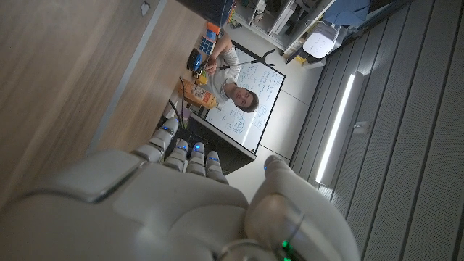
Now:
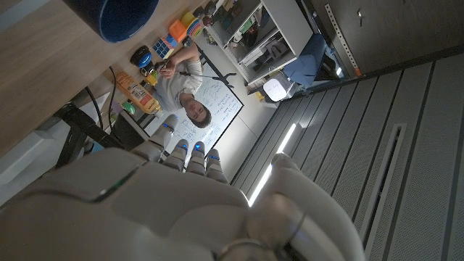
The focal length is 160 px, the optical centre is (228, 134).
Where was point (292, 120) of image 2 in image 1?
[348, 71]
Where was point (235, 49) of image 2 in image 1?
[262, 21]
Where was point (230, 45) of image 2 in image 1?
[256, 19]
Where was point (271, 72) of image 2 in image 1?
[309, 27]
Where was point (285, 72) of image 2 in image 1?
[326, 19]
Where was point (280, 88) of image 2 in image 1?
[324, 41]
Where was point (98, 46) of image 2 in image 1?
[175, 57]
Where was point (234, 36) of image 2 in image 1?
[257, 8]
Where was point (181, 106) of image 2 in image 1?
[227, 98]
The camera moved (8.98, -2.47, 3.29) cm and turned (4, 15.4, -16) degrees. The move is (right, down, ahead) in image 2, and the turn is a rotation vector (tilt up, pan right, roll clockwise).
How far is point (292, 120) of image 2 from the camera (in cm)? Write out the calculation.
In image 1: (348, 71)
Lens distortion: small, but non-square pixels can throw off triangulation
Depth by eye ~ 227.7 cm
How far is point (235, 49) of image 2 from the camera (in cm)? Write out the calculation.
In image 1: (262, 21)
Lens distortion: small, but non-square pixels can throw off triangulation
Depth by eye ~ 223.0 cm
